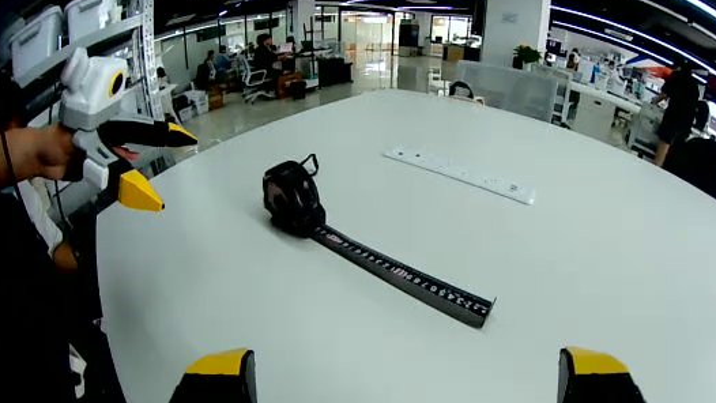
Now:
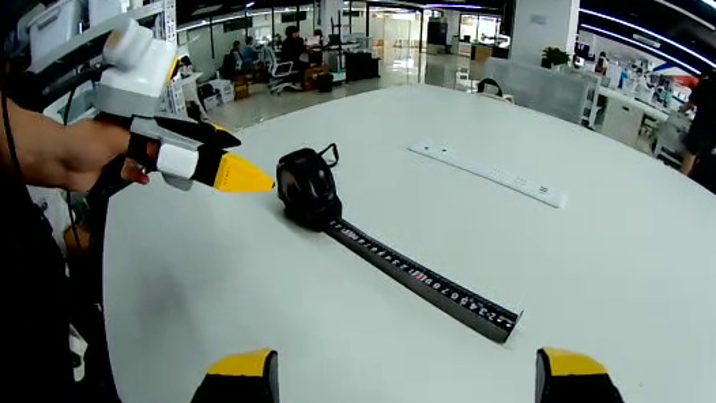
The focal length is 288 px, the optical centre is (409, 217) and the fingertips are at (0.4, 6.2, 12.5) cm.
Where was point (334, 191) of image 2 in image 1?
[317, 200]
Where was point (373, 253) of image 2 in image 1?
[357, 255]
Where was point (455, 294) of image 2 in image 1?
[434, 287]
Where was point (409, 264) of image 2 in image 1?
[390, 263]
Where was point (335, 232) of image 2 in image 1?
[321, 237]
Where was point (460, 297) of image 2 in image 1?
[439, 289]
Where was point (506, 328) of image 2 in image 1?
[482, 314]
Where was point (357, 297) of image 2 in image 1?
[344, 295]
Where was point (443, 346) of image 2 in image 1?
[424, 334]
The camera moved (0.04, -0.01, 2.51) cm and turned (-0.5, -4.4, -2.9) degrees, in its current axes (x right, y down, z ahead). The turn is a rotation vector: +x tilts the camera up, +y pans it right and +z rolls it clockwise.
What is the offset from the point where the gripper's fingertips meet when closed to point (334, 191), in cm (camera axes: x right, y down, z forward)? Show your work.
Match in image 1: (317, 200)
Lens distortion: small
Without the rotation = (317, 200) rotated by (0.5, 4.4, 2.9) degrees = (342, 194)
Parallax in x = 342 - 334 = 8 px, too small to triangulate
Depth ~ 33.0 cm
Right of the camera ~ -8.8 cm
Down from the camera ~ -3.0 cm
Offset = (right, down, depth) - fingertips = (-8.8, -3.0, 33.0) - (0.4, 6.2, 12.5) = (-9.2, -9.2, 20.5) cm
Would closing now pinch that exact spot? no
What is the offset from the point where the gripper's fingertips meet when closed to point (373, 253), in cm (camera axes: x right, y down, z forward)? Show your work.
Match in image 1: (357, 255)
Lens distortion: small
Without the rotation = (357, 255) rotated by (0.5, 4.4, 2.9) degrees = (378, 250)
Parallax in x = 378 - 373 = 5 px, too small to triangulate
Depth ~ 29.4 cm
Right of the camera = (x - centre x) * depth / focal length = (373 - 409) * 29.4 / 288 = -3.7 cm
Down from the camera = (y - centre y) * depth / focal length = (253 - 217) * 29.4 / 288 = 3.7 cm
Offset = (right, down, depth) - fingertips = (-3.7, 3.7, 29.4) - (0.4, 6.2, 12.5) = (-4.1, -2.5, 16.9) cm
Would closing now pinch that exact spot? no
